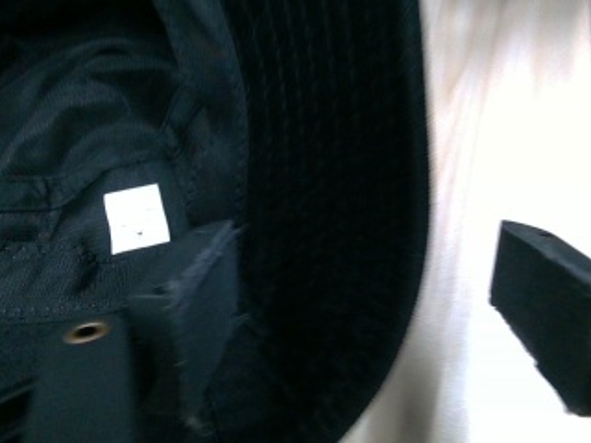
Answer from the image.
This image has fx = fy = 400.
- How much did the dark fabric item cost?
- I can't tell its price from the photo.
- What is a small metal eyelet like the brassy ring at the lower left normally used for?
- Reinforcing a hole
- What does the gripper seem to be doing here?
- It seems to be reaching for or handling a dark fabric item on a pale surface.
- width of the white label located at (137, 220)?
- 0.9 inches
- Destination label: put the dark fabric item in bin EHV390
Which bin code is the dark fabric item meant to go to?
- EHV390
